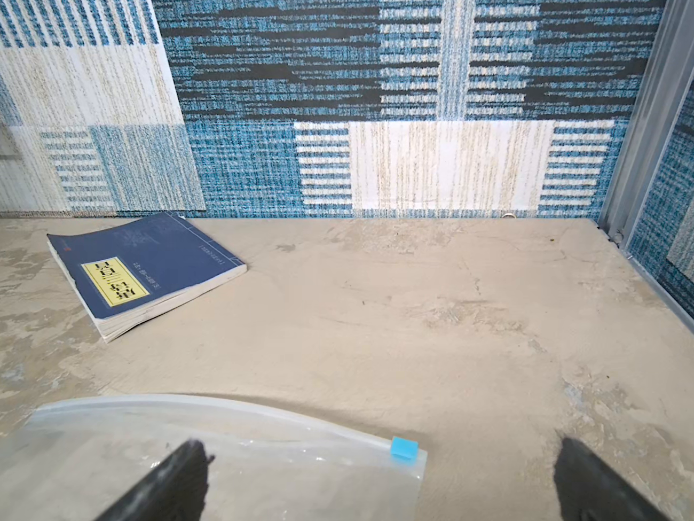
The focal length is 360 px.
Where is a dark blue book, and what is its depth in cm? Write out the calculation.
Pixel: (140, 267)
Edges: (75, 289), (197, 228)
Size in the image = √((197 - 75)² + (289 - 228)²) = 136 px
Actual size ≈ 13.2 cm
Depth = focal length × actual size / size in the image = 360 × 13.2 / 136 = 34.9 cm
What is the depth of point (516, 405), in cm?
24.6
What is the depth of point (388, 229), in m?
0.444
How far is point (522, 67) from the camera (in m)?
0.414
